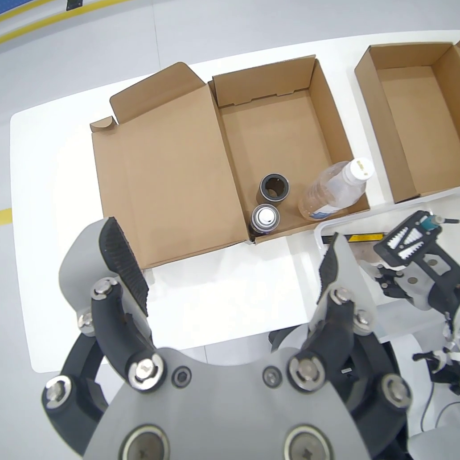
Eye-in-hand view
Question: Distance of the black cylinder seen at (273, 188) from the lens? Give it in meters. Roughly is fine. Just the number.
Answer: 0.40

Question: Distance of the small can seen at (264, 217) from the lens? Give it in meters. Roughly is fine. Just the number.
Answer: 0.33

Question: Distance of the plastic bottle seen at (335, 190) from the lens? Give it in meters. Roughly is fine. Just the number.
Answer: 0.29

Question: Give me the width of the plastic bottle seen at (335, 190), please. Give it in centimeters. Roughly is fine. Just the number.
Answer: 6

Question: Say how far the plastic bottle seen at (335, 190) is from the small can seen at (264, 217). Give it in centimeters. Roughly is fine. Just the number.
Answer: 11

